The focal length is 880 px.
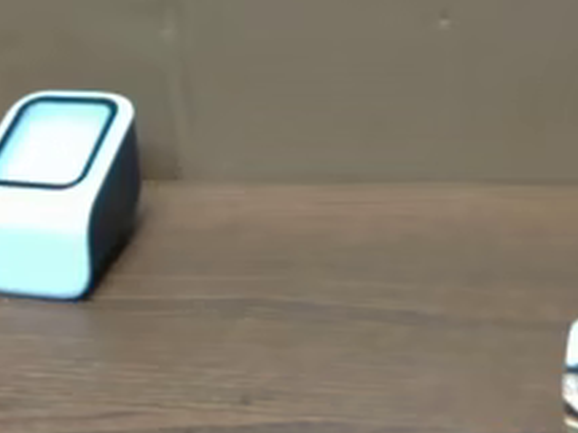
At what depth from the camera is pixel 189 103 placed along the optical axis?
0.642 m

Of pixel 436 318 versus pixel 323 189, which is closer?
pixel 436 318

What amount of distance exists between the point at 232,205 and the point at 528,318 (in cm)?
22.9

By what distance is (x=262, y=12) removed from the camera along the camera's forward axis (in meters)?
0.600

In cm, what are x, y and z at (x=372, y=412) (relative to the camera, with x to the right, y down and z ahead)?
(3.9, 9.4, 42.9)

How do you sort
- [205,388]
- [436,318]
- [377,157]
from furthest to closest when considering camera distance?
1. [377,157]
2. [436,318]
3. [205,388]

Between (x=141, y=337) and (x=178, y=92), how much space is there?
8.59 inches

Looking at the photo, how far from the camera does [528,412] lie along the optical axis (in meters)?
0.424

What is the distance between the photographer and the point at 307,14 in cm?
59.7

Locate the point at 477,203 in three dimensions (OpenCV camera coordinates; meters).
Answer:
(0.128, -0.010, 0.609)

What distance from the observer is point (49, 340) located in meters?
0.493

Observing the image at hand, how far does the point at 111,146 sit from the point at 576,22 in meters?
0.312

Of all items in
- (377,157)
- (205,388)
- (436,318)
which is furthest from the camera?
(377,157)

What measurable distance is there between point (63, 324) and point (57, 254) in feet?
0.137

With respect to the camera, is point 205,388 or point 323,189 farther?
point 323,189

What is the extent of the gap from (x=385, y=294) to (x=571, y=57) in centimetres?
21.2

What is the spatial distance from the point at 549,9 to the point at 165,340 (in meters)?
0.326

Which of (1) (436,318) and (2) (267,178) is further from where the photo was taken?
(2) (267,178)

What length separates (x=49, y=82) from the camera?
0.650 m

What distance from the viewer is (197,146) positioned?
25.88 inches

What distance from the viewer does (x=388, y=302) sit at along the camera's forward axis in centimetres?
51.2

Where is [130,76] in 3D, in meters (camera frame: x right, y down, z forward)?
(-0.118, -0.104, 0.638)

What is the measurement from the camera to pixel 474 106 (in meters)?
0.611
